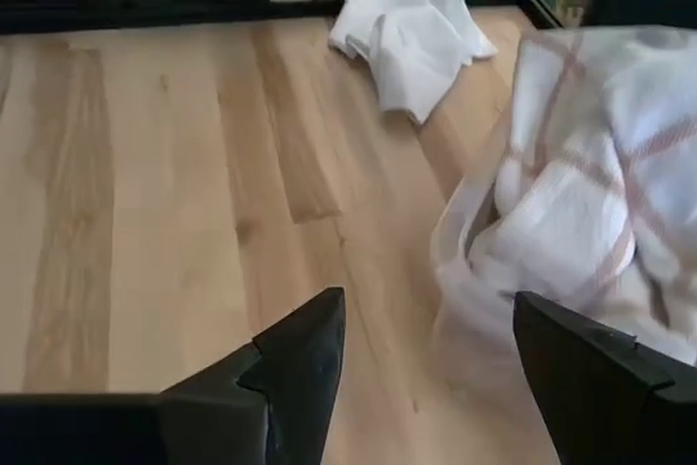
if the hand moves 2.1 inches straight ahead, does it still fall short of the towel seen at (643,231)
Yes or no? Yes.
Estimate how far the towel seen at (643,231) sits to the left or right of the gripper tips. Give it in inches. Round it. 4 right
